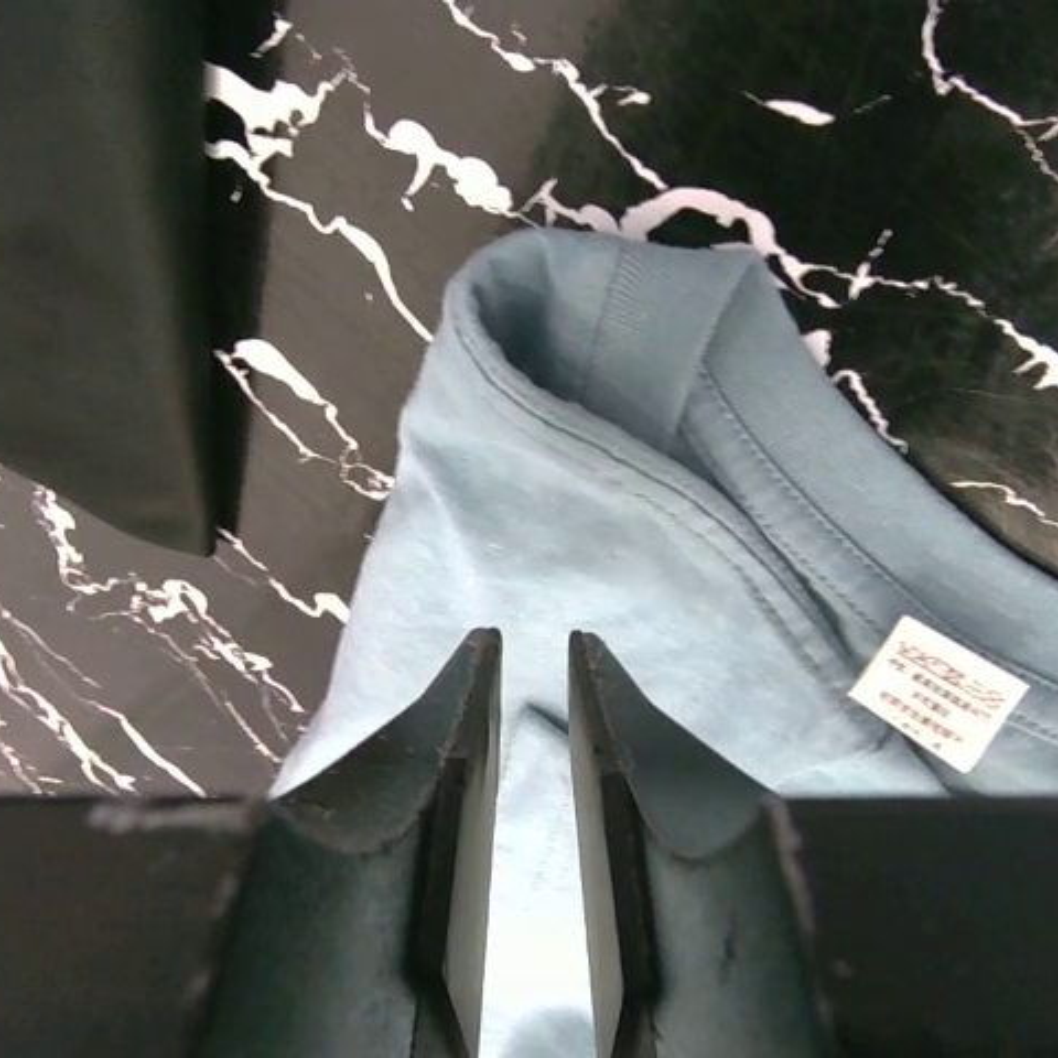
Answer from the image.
The 3D distance between the teal fabric at pixel x=633, y=463 and the white label at pixel x=926, y=684 comes to 2.7in.
The distance from the camera to the white label is 6.3in.
Measured across, the white label comes to 1.0in.
The depth at the teal fabric is 6.4in.
